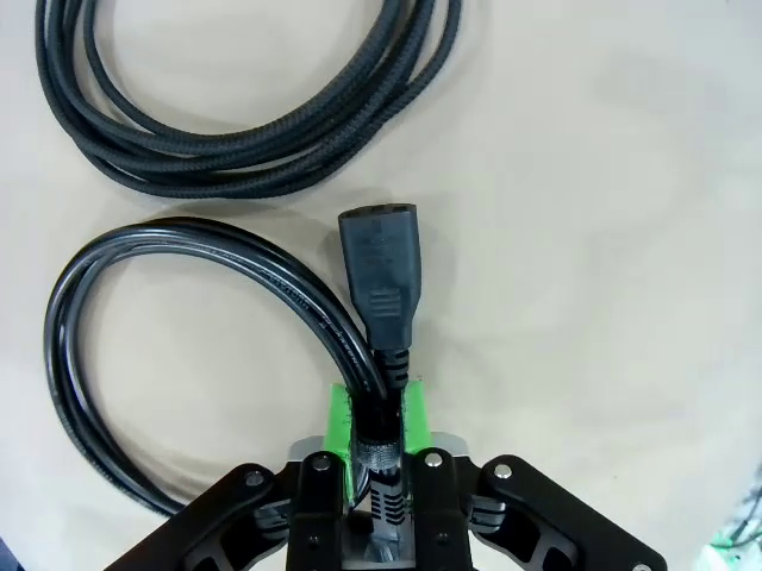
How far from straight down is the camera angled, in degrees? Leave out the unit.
19
